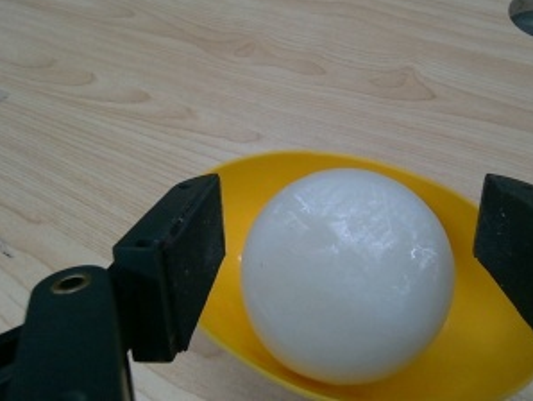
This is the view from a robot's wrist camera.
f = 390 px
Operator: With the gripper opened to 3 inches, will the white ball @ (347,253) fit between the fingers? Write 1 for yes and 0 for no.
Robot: 1
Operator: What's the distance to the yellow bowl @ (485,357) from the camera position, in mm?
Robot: about 115 millimeters
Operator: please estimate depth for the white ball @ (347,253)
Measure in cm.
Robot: about 11.3 centimeters
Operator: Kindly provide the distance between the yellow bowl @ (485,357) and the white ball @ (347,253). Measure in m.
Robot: about 0.052 meters
